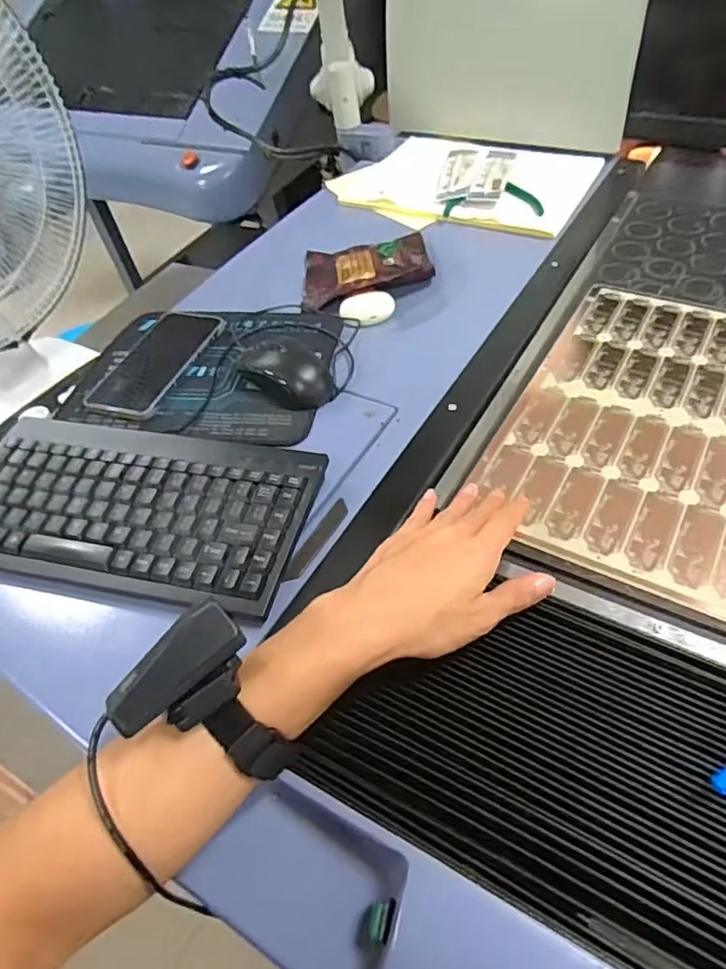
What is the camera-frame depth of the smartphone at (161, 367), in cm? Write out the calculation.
Opposite edges: (206, 315), (110, 414)
True size parallel to the image plane ≈ 14.2 cm
Size in the image = √((206 − 110)² + (414 − 315)²) = 138 px
Focal length ≈ 560 px
Distance = focal length × true size / size in the image = 560 × 14.2 / 138 = 57.6 cm
